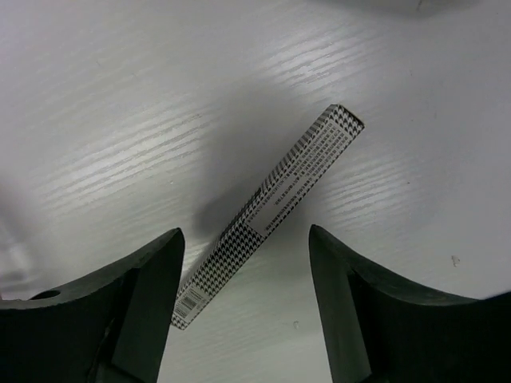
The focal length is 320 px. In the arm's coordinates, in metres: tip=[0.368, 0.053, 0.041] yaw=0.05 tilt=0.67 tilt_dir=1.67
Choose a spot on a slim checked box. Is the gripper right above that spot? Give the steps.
Slim checked box: pixel (271, 209)
Spot straight below the gripper: (246, 232)
Error right in the image ≈ 0.012 m
Error up in the image ≈ 0.011 m
Image right, in the arm's axes = (cos(yaw), sin(yaw)) = (cos(0.05), sin(0.05)) = (0.999, 0.050)
Image up, in the arm's axes = (-sin(yaw), cos(yaw)) = (-0.050, 0.999)
Move = error right · image right + error up · image up = 0.012 · (0.999, 0.050) + 0.011 · (-0.050, 0.999) = (0.011, 0.012) m
Target = tip + move = (0.368, 0.053) + (0.011, 0.012) = (0.379, 0.065) m
Length of the move = √(0.011² + 0.012²) = 0.016 m
Lined up (within 0.02 m)? 0.016 < 0.02, so yes
